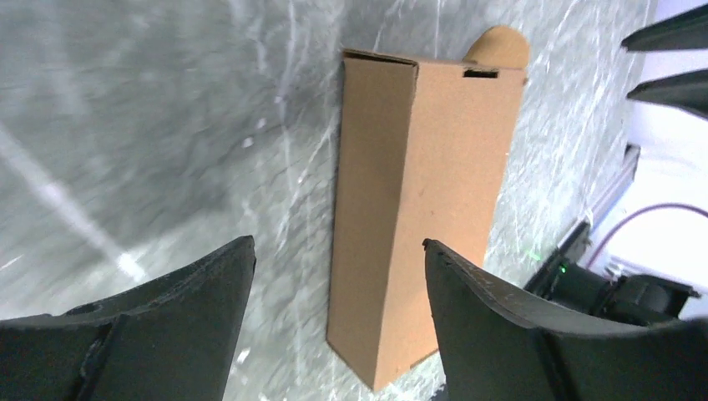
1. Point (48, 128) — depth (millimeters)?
117 millimeters, roughly.
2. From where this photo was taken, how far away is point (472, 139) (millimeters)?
Approximately 182 millimeters.
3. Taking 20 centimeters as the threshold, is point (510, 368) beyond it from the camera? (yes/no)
no
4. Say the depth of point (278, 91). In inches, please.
About 6.4 inches from the camera.
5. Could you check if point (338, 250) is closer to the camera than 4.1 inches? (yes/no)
no
